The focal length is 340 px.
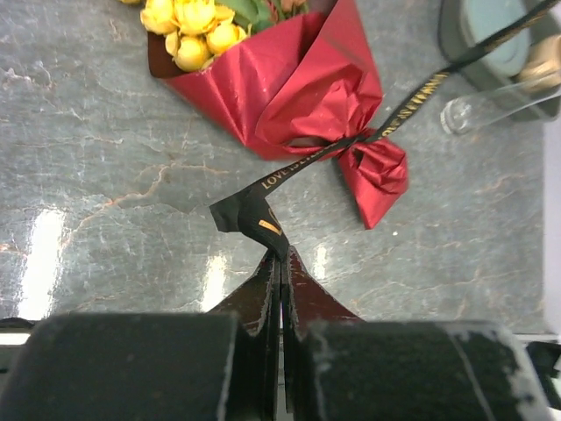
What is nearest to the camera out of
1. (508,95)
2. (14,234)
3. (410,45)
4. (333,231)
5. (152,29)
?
(14,234)

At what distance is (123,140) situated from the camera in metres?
0.37

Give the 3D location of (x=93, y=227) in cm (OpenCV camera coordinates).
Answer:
(-19.5, 1.6, 34.7)

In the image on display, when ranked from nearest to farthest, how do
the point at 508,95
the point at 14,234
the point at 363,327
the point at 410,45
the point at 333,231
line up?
the point at 363,327
the point at 14,234
the point at 333,231
the point at 410,45
the point at 508,95

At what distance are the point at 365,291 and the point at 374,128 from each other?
25.4cm

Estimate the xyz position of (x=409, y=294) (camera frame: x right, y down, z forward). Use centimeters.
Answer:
(20.1, 13.3, 55.2)

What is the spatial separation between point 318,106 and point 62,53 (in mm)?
278

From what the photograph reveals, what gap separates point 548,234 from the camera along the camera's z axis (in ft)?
2.54

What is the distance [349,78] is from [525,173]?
575 mm

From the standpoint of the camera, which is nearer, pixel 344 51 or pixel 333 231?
pixel 344 51

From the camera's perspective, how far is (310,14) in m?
0.38

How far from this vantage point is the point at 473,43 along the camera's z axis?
0.61 metres

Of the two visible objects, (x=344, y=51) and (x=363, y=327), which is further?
(x=344, y=51)

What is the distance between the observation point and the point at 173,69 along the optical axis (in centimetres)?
39.1

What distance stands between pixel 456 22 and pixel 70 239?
0.70m

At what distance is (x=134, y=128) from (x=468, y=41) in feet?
1.93

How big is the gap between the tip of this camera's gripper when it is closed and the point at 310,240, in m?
0.32

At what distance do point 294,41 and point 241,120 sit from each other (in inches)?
4.03

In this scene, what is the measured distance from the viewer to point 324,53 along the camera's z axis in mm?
366

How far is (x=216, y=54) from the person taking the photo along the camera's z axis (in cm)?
36.9

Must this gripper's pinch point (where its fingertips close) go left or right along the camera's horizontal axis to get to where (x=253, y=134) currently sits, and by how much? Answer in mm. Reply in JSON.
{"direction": "left", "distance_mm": 33}

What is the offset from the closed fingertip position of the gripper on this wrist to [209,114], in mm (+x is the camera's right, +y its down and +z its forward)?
(-82, -126, 226)

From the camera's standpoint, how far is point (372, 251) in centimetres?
52.2

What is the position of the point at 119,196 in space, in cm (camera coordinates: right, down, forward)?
(-17.5, -1.7, 36.1)

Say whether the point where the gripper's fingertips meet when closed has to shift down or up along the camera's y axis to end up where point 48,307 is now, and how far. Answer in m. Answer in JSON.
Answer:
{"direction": "down", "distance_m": 0.072}

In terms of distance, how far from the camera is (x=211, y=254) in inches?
15.88

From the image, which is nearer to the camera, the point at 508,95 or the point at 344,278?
the point at 344,278
